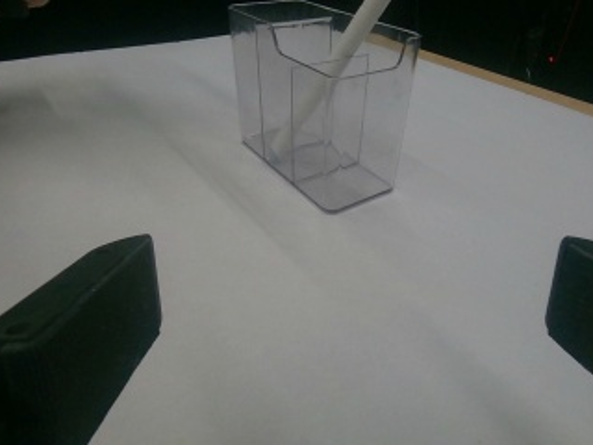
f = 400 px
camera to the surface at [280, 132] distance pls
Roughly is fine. Approximately 0.27 meters.
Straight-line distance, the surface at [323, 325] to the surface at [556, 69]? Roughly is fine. Approximately 2.09 meters.
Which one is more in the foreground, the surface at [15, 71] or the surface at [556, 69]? The surface at [15, 71].
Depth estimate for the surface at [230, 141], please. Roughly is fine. Approximately 0.33 meters.
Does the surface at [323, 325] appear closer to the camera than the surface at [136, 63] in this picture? Yes.
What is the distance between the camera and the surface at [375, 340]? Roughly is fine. Approximately 0.18 meters.
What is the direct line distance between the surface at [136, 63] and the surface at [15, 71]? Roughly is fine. Approximately 0.13 meters.
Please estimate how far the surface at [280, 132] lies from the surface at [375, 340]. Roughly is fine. Approximately 0.15 meters.
